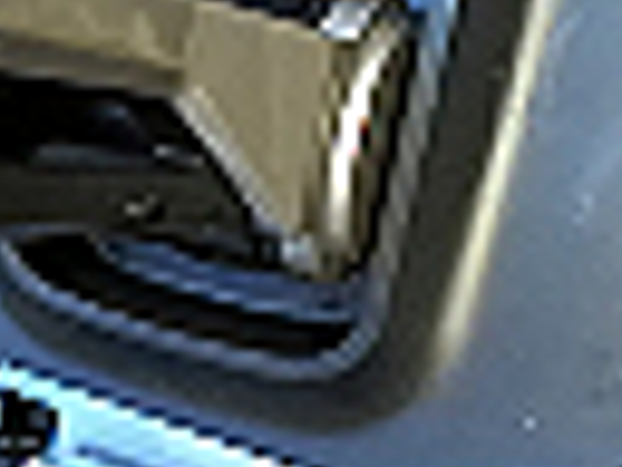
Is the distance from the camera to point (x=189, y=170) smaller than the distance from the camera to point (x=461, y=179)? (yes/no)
Yes
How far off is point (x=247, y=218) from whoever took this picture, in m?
0.326 metres
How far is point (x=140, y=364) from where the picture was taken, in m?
0.448 metres
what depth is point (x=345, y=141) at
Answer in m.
0.343 metres
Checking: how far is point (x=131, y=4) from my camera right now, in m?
0.229 metres
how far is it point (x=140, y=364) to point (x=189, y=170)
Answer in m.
0.189 metres
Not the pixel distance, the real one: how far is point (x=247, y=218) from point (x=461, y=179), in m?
0.118 metres
